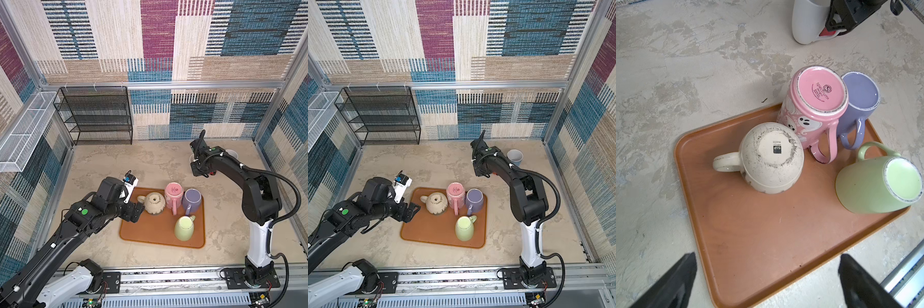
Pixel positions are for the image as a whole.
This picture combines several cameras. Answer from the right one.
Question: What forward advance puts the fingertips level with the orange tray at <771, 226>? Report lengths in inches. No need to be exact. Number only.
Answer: 5

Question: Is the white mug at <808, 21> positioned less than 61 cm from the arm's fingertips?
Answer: yes

